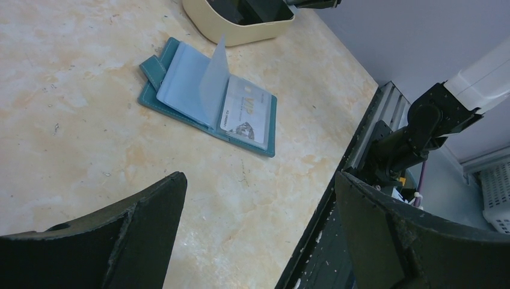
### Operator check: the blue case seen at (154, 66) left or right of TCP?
left

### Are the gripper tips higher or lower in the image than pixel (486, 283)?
higher

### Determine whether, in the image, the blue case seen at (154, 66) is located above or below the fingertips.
above

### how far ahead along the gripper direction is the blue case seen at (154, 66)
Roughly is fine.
15 cm

